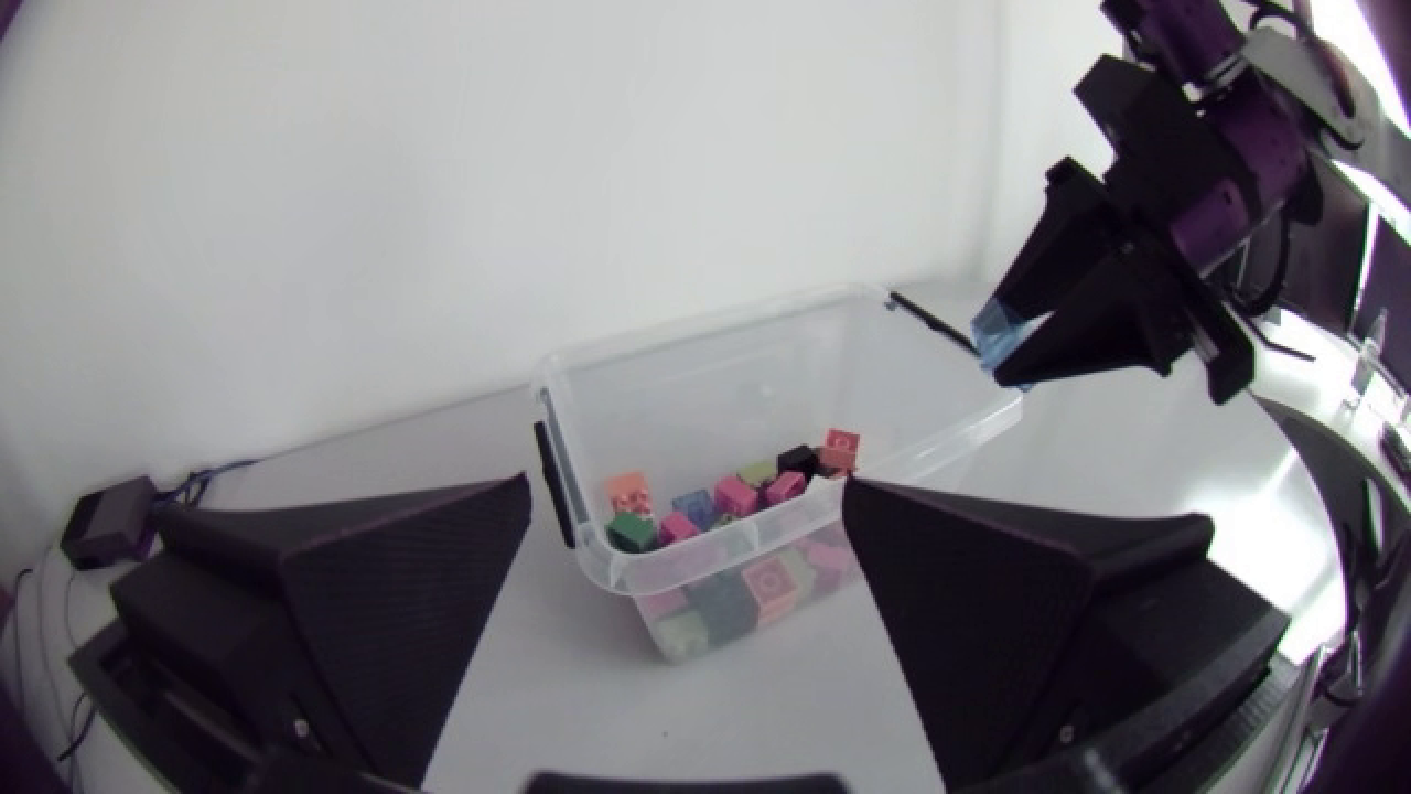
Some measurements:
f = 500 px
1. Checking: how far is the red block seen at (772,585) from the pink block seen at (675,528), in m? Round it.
Approximately 0.11m.
